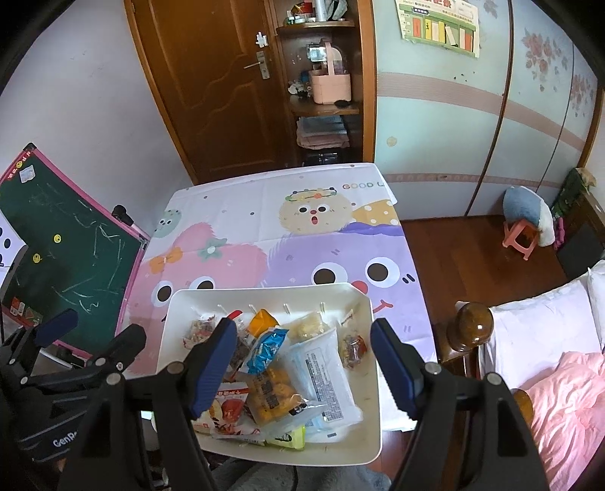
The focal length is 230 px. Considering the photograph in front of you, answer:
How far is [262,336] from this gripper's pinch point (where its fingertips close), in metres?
0.182

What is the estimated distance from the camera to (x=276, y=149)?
151.3 centimetres

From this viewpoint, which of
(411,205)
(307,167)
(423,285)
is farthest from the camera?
(411,205)

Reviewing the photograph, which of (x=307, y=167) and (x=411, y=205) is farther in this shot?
(x=411, y=205)

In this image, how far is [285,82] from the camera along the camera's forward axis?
1.109 meters

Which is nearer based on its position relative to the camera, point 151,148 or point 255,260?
point 255,260

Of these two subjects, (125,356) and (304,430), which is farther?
(304,430)

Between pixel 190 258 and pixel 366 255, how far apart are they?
0.393 meters

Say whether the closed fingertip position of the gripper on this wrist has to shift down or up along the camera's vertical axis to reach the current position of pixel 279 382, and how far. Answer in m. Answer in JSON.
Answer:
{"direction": "down", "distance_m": 0.119}

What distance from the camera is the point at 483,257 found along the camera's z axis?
1.137 meters

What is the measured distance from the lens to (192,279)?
1.524 feet

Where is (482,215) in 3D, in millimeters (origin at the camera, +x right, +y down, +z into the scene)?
(1303, -327, 1292)

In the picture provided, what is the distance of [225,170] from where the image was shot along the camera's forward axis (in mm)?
1644

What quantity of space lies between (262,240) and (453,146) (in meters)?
1.080

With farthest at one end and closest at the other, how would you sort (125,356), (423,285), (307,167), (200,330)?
1. (423,285)
2. (307,167)
3. (200,330)
4. (125,356)

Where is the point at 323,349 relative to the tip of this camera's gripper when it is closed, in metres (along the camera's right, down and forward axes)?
(0.026, 0.082, 0.160)

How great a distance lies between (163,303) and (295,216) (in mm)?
363

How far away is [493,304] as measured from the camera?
3.143 feet

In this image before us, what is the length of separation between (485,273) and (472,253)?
0.157m

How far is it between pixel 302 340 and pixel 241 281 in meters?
0.186

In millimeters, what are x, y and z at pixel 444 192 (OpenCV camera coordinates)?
(840, -401, 1147)

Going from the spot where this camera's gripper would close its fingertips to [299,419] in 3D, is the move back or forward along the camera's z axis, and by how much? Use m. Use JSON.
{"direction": "forward", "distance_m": 0.105}

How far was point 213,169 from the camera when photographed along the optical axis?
5.368ft

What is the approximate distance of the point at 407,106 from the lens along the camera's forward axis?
749mm

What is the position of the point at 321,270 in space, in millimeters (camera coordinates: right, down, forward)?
(34, 20, 436)

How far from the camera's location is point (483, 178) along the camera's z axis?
103.0cm

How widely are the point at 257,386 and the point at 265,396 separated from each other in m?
0.018
